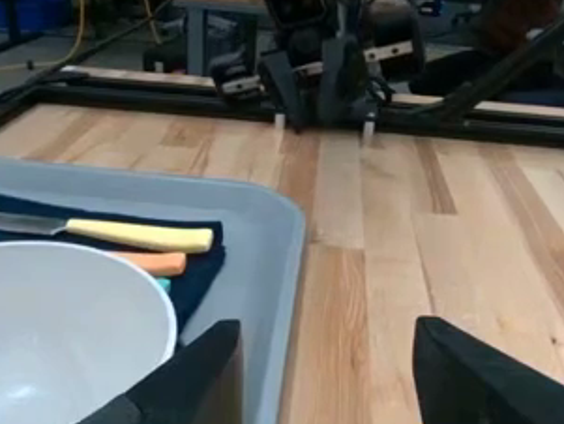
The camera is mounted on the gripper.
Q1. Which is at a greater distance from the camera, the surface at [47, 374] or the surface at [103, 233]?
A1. Depth comparison of the surface at [47, 374] and the surface at [103, 233]: the farther is the surface at [103, 233].

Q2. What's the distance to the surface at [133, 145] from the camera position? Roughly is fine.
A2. The camera sees the surface at [133, 145] at a depth of 0.66 m.

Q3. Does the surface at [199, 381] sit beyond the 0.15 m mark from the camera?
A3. No.

